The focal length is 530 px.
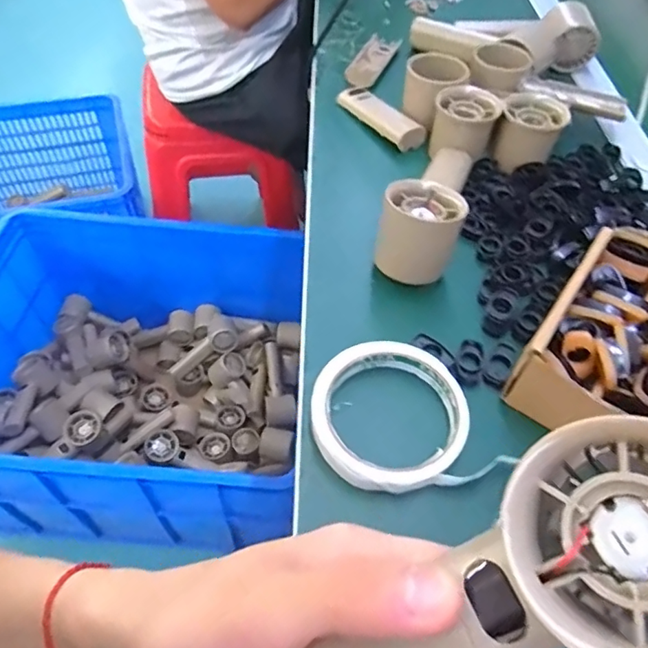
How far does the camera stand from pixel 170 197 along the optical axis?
3.604 feet

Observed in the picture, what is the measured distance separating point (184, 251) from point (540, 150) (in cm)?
70.6

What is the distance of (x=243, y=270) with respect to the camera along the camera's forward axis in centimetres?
102.4

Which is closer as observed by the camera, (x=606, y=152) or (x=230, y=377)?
(x=606, y=152)

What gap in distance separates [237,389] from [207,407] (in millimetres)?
106

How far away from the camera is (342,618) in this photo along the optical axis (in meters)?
0.15

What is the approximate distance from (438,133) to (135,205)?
80.5 centimetres

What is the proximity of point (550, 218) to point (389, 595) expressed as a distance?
36.4cm

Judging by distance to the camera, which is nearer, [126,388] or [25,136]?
[126,388]

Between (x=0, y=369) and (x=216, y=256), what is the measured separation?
0.42 m

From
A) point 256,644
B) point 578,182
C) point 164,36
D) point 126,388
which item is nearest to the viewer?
point 256,644

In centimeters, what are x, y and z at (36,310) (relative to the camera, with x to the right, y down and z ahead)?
(-56.1, -2.6, 102.5)

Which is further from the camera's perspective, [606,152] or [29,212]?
[29,212]

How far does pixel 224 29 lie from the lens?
0.83m

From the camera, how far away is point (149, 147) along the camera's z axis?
1.00 m

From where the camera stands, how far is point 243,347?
1058mm

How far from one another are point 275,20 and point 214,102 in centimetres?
16.9

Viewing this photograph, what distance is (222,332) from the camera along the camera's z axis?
1001 millimetres

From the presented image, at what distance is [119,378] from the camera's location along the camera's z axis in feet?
3.47

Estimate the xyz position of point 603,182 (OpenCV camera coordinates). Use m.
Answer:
(0.243, -0.123, 0.457)

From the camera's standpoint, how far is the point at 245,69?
2.837ft

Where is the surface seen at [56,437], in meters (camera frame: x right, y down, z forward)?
(-0.453, 0.192, 0.893)

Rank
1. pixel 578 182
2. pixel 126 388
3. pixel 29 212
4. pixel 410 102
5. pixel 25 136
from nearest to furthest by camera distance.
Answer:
1. pixel 578 182
2. pixel 410 102
3. pixel 29 212
4. pixel 126 388
5. pixel 25 136
